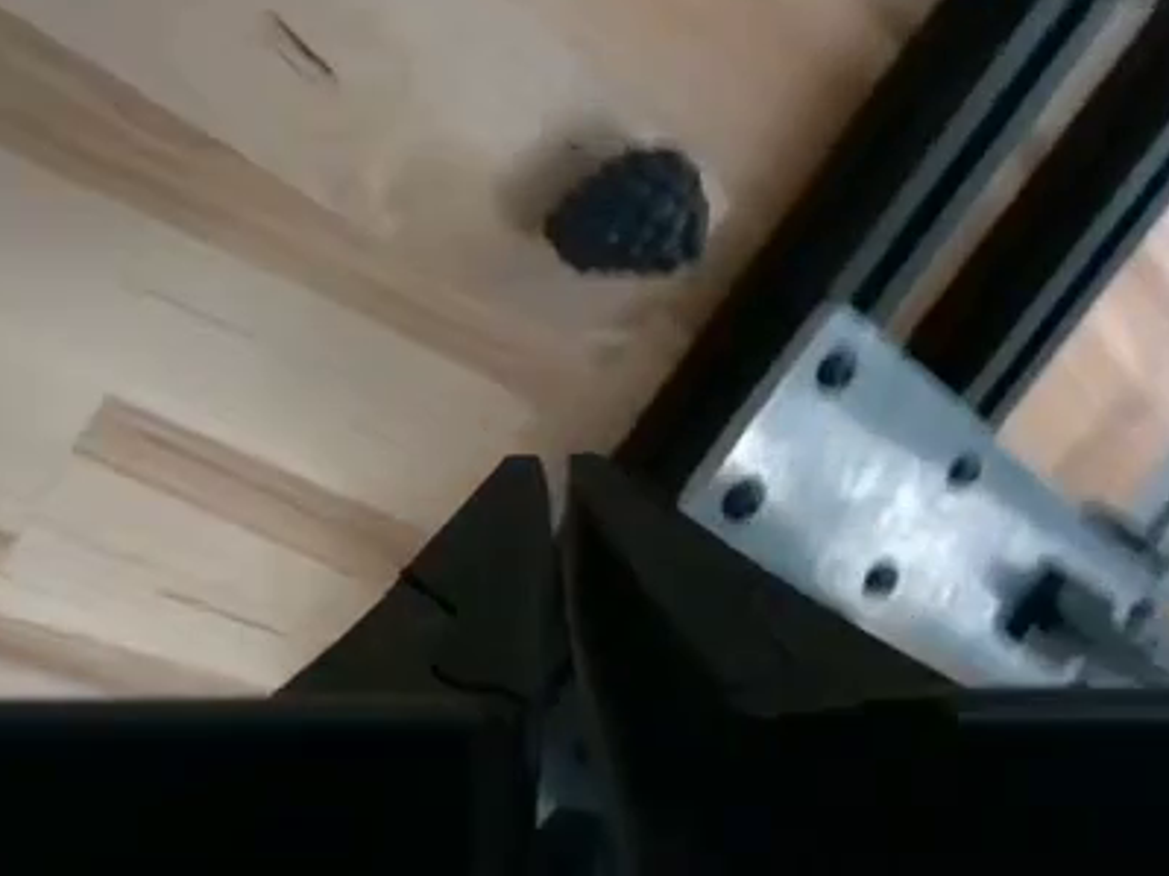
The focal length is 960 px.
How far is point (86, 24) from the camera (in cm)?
13.1
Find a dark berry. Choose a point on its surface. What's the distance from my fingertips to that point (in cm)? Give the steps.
Where the fingertips would meet: pixel (576, 506), depth ≈ 10.9 cm
Dark berry: pixel (625, 209), depth ≈ 16.4 cm
Ahead = object depth − fingertip depth = 16.4 − 10.9 = 5.5 cm
Right of the fingertips ≈ 1.4 cm
Down from the fingertips ≈ -4.1 cm
Straight-line distance = √(ahead² + right² + down²) = √(5.5² + 1.4² + (-4.1)²) = 7.0 cm
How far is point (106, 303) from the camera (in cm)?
14.6
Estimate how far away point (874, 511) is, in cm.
20.1
